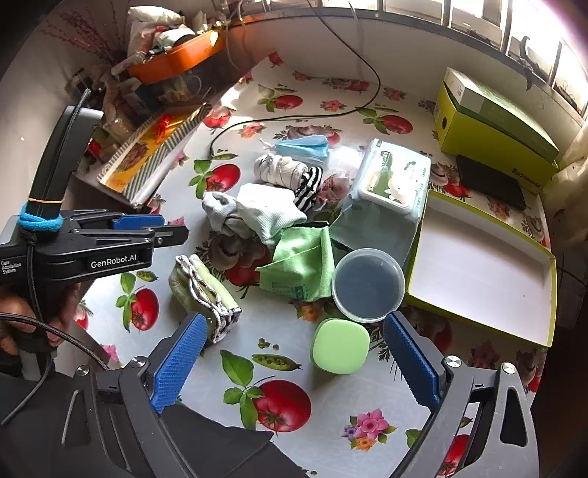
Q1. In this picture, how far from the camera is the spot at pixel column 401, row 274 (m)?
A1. 0.195 m

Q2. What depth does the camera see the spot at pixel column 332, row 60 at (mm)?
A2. 410 mm

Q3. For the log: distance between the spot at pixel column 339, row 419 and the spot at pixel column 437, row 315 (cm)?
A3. 16.7 cm

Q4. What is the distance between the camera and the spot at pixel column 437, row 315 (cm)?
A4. 22.6 cm

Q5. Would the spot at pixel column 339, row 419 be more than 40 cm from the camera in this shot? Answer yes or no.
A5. no

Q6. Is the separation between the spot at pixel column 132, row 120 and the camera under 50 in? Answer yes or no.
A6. yes

